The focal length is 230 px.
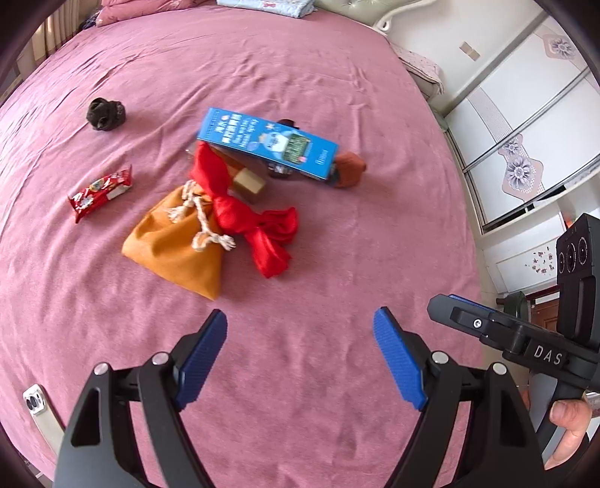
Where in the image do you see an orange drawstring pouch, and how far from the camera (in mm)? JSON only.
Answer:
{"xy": [176, 247], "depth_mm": 210}

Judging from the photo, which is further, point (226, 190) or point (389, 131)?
point (389, 131)

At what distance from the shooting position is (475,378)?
0.061 meters

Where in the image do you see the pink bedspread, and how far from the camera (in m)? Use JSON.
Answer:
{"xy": [337, 75], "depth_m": 0.477}

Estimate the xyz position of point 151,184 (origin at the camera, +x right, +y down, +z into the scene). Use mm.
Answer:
(-197, -90, 249)

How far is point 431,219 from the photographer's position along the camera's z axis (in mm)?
389

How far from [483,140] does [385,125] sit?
1.482 m

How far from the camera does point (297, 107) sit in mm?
371

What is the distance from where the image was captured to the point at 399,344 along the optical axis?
8.5cm

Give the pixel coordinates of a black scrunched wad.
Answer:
(105, 114)

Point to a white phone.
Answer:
(38, 409)

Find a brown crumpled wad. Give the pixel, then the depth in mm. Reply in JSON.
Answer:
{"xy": [348, 169], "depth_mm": 302}

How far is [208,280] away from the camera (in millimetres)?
218

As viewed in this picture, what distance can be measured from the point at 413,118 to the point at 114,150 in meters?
0.704

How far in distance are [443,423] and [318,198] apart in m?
0.302

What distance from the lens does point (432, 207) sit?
401mm

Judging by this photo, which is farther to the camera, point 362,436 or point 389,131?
point 389,131

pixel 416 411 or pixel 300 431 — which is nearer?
pixel 300 431

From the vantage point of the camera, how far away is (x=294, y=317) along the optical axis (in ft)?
0.831

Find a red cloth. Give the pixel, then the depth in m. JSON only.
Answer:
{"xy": [247, 214], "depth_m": 0.234}

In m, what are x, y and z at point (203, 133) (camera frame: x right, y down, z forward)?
(-0.124, -0.152, 0.247)

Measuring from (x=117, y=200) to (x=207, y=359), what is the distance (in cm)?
26.9

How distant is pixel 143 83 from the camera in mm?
293
